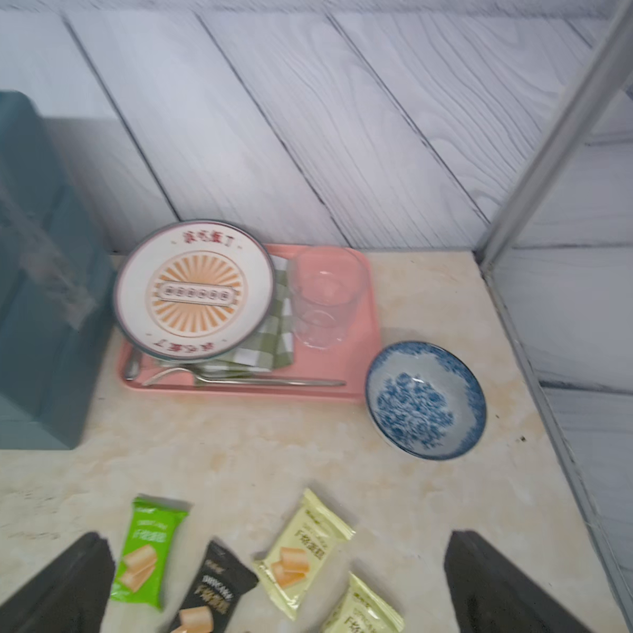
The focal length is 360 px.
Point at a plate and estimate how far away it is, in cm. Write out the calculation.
Location: (195, 282)
Endpoints: (114, 291), (273, 291)
Apparent size = 273 - 114 = 159 px
Physical size ≈ 19.1 cm
Depth = focal length × physical size / apparent size = 360 × 19.1 / 159 = 43.2 cm
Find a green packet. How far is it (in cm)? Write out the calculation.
Location: (156, 519)
Endpoints: (123, 547), (166, 559)
Apparent size = √((166 - 123)² + (559 - 547)²) = 45 px
Physical size ≈ 3.9 cm
Depth = focal length × physical size / apparent size = 360 × 3.9 / 45 = 31.2 cm
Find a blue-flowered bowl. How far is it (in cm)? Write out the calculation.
Location: (423, 392)
Endpoints: (401, 449), (449, 352)
Apparent size = √((449 - 401)² + (449 - 352)²) = 108 px
Physical size ≈ 10.6 cm
Depth = focal length × physical size / apparent size = 360 × 10.6 / 108 = 35.3 cm
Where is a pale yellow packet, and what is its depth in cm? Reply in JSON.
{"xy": [314, 530], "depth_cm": 32.1}
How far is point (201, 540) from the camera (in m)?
0.322
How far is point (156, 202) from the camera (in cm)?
47.7
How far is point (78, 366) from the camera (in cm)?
36.0
